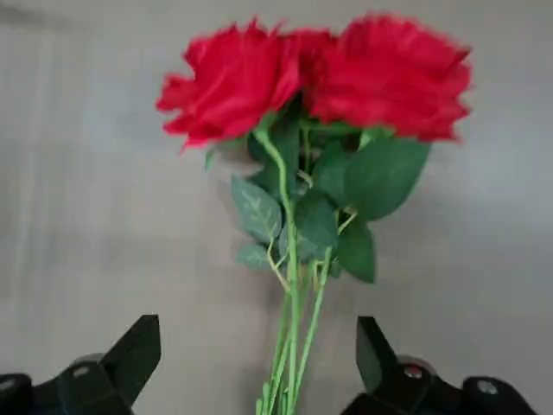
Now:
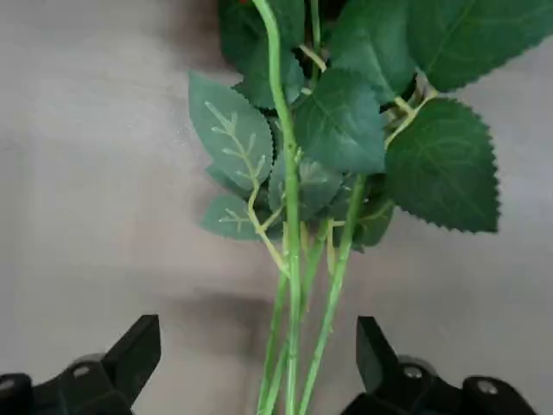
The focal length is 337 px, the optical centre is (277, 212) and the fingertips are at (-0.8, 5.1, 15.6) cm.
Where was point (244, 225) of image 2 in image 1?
[263, 262]
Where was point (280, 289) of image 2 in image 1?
[285, 300]
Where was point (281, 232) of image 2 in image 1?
[286, 267]
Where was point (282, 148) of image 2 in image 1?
[287, 222]
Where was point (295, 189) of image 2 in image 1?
[294, 246]
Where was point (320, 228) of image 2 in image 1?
[310, 265]
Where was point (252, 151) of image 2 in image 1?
[269, 218]
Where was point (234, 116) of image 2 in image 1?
[258, 200]
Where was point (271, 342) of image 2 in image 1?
[280, 334]
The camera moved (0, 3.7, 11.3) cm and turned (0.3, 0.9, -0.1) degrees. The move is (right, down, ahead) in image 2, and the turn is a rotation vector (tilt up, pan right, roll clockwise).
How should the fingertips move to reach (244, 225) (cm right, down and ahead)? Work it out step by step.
Same point in image 1: (263, 262)
Lens distortion: small
Corrected for the turn = (263, 262) rotated by (-0.3, -0.9, 0.1) degrees = (258, 264)
Shift in y = 264 - 225 = 39 px
Pixels from centre = 264 - 212 = 52 px
Depth = (focal length × move down - pixels from centre × move ahead) / shift = (337 × 3.7 - 52 × 11.3) / 39 = (1246.9 - 587.6) / 39 = 659.3 / 39 = 16.9 cm
Right of the camera = (x - centre x) × depth / focal length = (244 - 277) × 16.9 / 337 = -1.7 cm
Down from the camera = (y - centre y) × depth / focal length = (225 - 212) × 16.9 / 337 = 0.7 cm
Offset = (right, down, depth) - fingertips = (-1.7, 0.7, 16.9) - (-0.8, 5.1, 15.6) = (-0.9, -4.4, 1.3) cm
Is that point where the fingertips would close? no
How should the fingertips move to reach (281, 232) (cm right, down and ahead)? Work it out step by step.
Same point in image 1: (286, 267)
Lens distortion: small
Corrected for the turn = (286, 267) rotated by (-0.3, -0.9, 0.1) degrees = (281, 269)
Shift in y = 269 - 232 = 37 px
Pixels from centre = 269 - 212 = 57 px
Depth = (focal length × move down - pixels from centre × move ahead) / shift = (337 × 3.7 - 57 × 11.3) / 37 = (1246.9 - 644.1) / 37 = 602.8 / 37 = 16.3 cm
Right of the camera = (x - centre x) × depth / focal length = (281 - 277) × 16.3 / 337 = 0.2 cm
Down from the camera = (y - centre y) × depth / focal length = (232 - 212) × 16.3 / 337 = 1.0 cm
Offset = (right, down, depth) - fingertips = (0.2, 1.0, 16.3) - (-0.8, 5.1, 15.6) = (1.0, -4.1, 0.7) cm
Is that point where the fingertips would close? no
